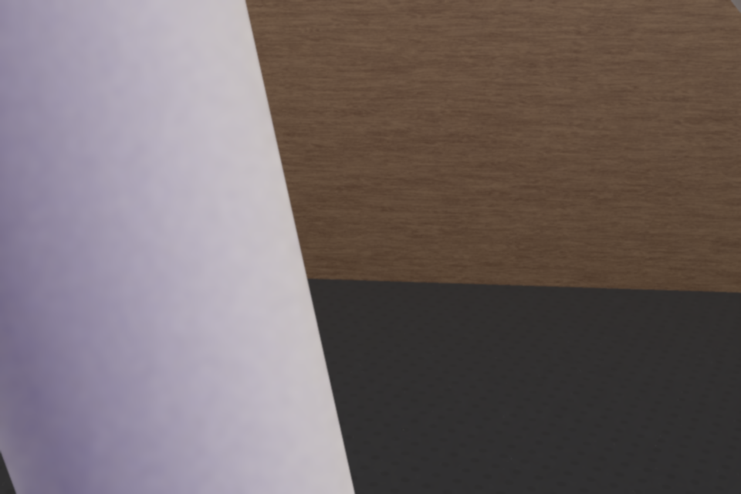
closer one? the surface at (313, 158) / the surface at (262, 99)
The surface at (262, 99).
how far the surface at (313, 158) from the surface at (202, 73)
A rough figure will do.
Around 3.1 meters.
I want the one farther from the camera, the surface at (107, 298) or the surface at (470, 248).
The surface at (470, 248).
how far between the surface at (470, 248) and the surface at (262, 99)
A rough figure will do.
Around 3.2 meters.
Find the distance between the surface at (202, 73) and the camera. A rough figure will do.
Around 0.2 meters.
depth of the surface at (624, 198)
A rough figure will do.
Around 3.2 meters.
